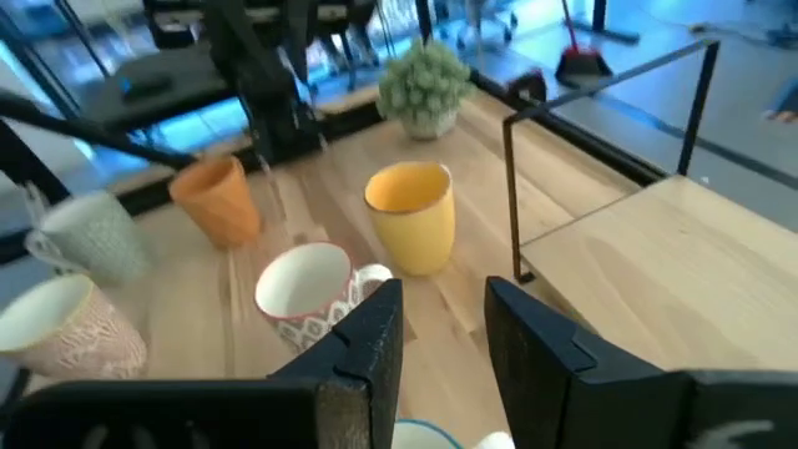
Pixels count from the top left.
If you packed items into a bag while scanning the picture left to right, would the handle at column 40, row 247 go in after the yellow-lined mug at column 408, row 188?
Answer:
No.
If the arm reached for the image centre instead of the handle, which way would it need to shift to reach the handle, right or left?
Answer:
Left.
If the frame were rotated by two half-turns, where would the yellow-lined mug at column 408, row 188 sit relative to the grey-and-white patterned coffee mug at column 84, row 238, right or left?
Answer:
Right.
